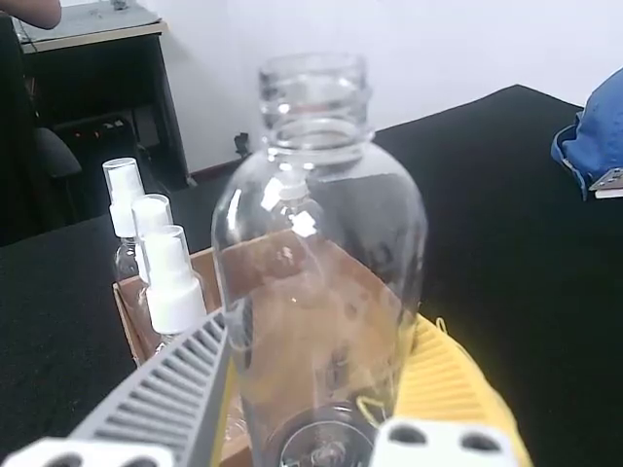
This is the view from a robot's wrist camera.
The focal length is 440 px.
> If I drew a straight line from the spot at pixel <90, 46> to the bottle at <321, 264>, how long would it be in centimetres? A rough figure will do. Say it as you would aloud.
One hundred sixty-eight centimetres
> What's the depth to the bottle at <321, 264> in centimetres? A rough figure will do. Say it as you would aloud.
Nine centimetres
> Can you tell me which is farther away, the spot at pixel <121, 215> or the spot at pixel <514, 255>?
The spot at pixel <514, 255>
